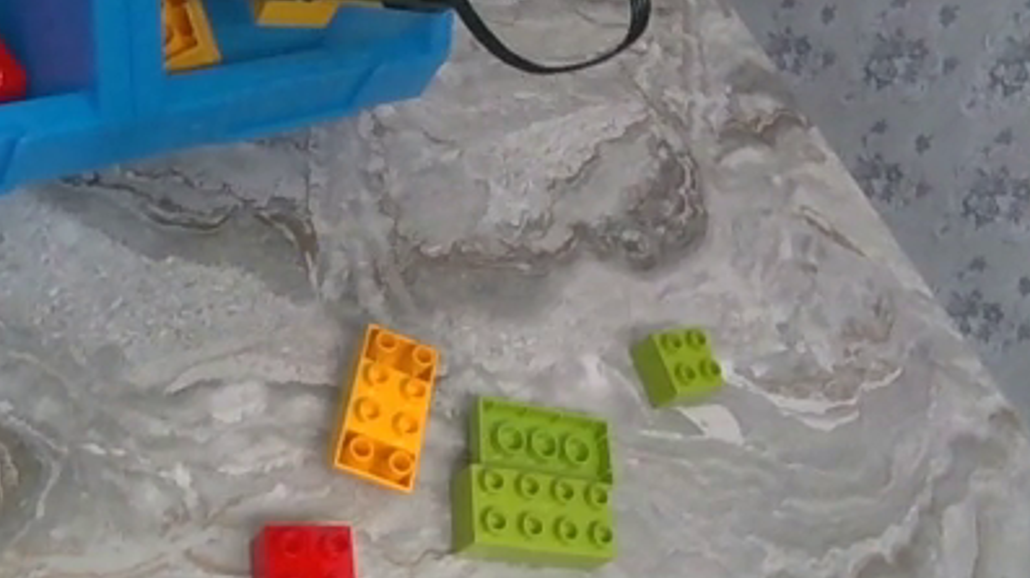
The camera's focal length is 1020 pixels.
### Counting sideways only, which of the small green brick @ (678, 364) or the orange brick @ (387, 405) sits farther from the left side of the frame?
The small green brick

### If the orange brick @ (387, 405) tows the small green brick @ (678, 364) behind it, which way is the pair heading in the image, left or right?
Left

